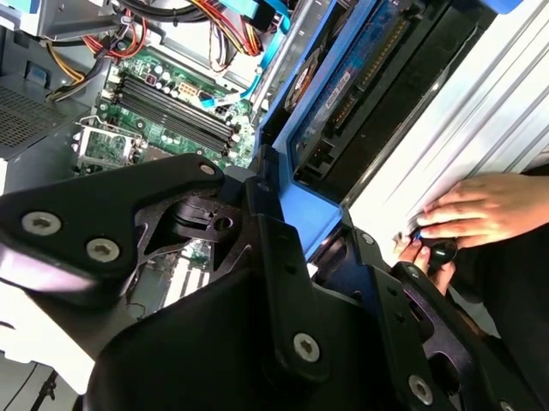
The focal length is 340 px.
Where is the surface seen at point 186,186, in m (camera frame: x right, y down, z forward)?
(-0.025, -0.005, 0.098)

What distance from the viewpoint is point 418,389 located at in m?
0.070

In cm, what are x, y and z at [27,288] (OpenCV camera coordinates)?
(-4.6, 1.6, 6.2)

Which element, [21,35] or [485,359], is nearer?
[485,359]

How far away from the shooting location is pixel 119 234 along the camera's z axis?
0.072 metres

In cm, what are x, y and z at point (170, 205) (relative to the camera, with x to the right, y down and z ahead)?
(-3.2, 0.1, 10.4)

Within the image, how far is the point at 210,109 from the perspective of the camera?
15.01 inches

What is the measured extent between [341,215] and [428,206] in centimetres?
38.7

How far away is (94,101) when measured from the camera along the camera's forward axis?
39.0 cm

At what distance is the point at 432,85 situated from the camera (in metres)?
0.117

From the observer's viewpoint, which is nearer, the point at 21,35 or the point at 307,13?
the point at 307,13

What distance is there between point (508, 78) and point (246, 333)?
0.461 meters

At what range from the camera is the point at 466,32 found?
0.353 ft

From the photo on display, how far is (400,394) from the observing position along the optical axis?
0.219 feet

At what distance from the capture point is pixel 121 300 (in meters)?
0.071

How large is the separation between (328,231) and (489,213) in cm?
37.5

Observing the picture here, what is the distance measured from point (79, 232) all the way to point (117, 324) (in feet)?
0.065

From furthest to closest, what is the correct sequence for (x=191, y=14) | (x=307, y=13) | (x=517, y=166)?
(x=517, y=166)
(x=191, y=14)
(x=307, y=13)

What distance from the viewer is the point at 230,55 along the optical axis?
0.360 metres

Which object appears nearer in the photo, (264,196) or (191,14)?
(264,196)

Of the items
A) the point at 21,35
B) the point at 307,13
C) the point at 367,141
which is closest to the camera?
the point at 367,141

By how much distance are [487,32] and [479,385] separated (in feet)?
1.349

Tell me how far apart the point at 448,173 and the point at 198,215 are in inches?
17.11
